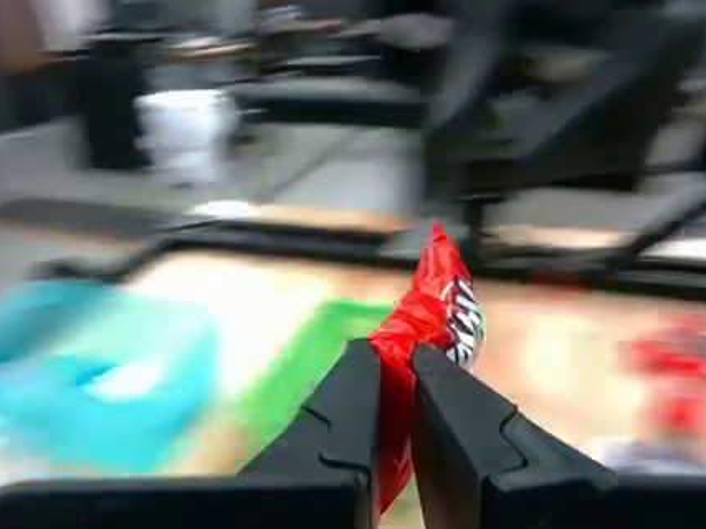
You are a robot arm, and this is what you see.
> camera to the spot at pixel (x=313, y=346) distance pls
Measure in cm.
40 cm
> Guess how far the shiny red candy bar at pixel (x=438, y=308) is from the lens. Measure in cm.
12 cm
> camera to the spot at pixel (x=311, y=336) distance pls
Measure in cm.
40 cm
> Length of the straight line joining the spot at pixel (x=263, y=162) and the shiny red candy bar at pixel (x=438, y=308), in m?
4.24 m
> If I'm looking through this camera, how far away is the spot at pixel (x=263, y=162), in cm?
421 cm
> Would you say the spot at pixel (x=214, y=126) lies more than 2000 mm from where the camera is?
yes
